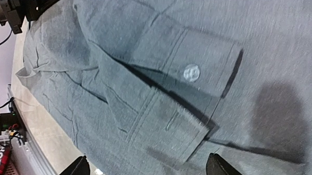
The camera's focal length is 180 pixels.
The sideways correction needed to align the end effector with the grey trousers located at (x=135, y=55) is 1.1 cm to the left.
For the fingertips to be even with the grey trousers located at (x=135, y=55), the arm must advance 9.3 cm.
